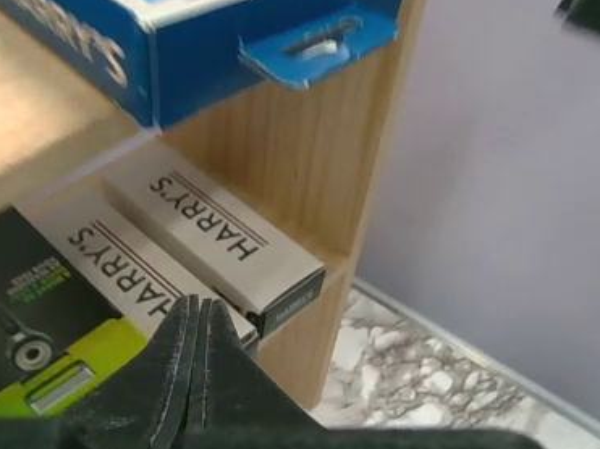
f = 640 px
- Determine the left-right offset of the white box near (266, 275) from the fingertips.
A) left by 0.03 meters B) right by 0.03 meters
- B
